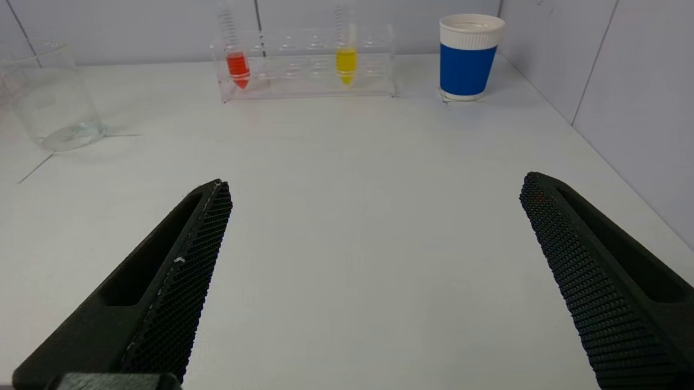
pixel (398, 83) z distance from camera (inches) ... 22
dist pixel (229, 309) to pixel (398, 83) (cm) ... 41
